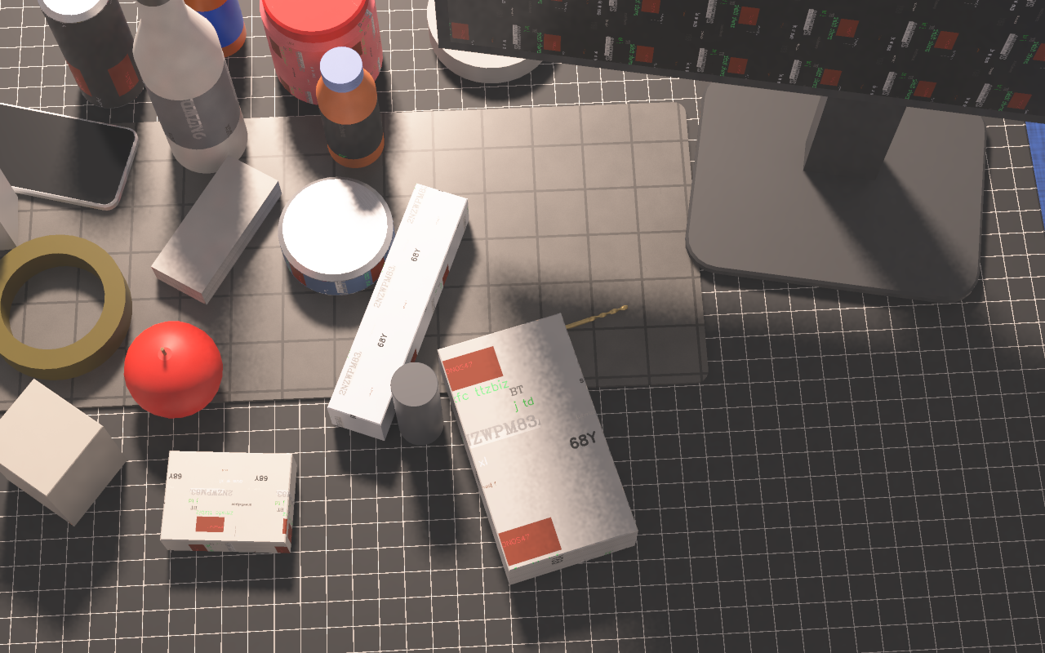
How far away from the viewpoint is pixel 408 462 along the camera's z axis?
124.6 centimetres

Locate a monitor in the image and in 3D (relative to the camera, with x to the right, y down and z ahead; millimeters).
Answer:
(794,159), at (208, -127, 1320)

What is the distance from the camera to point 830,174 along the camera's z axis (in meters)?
1.315

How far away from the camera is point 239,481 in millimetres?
1210

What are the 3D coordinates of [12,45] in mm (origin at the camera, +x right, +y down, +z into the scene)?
(-404, -223, 1372)

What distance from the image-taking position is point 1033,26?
1.075 m

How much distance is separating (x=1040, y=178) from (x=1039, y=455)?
854 millimetres

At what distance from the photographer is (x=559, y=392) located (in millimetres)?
1218

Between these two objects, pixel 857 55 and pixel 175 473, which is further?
pixel 175 473

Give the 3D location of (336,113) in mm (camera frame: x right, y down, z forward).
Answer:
(-134, -154, 1251)

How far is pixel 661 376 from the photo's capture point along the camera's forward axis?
1267 mm

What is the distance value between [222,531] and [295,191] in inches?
10.92

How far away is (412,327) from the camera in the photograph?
1241 millimetres

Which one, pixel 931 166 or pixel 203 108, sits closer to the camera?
pixel 203 108

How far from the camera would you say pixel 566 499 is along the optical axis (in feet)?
3.900

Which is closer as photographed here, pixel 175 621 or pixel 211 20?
pixel 175 621

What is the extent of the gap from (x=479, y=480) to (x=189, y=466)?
0.673 ft

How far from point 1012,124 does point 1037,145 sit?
73.2cm
